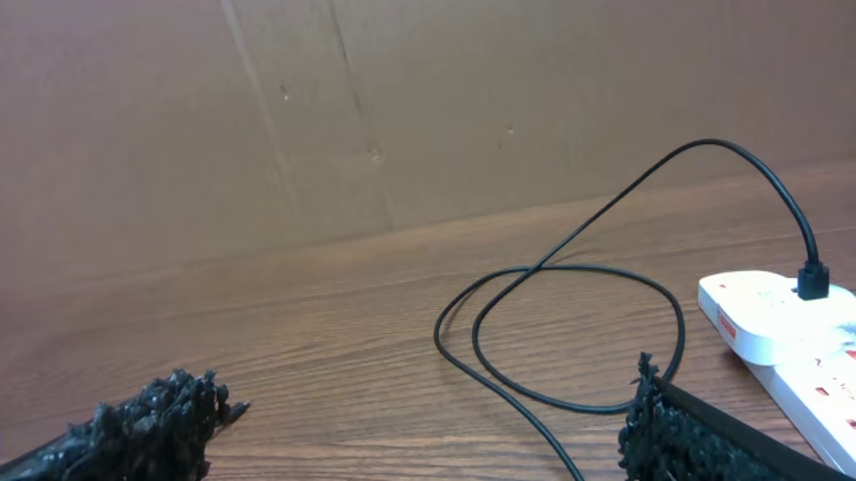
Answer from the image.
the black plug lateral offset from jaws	Right 0.23 metres.
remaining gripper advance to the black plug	0.15 metres.
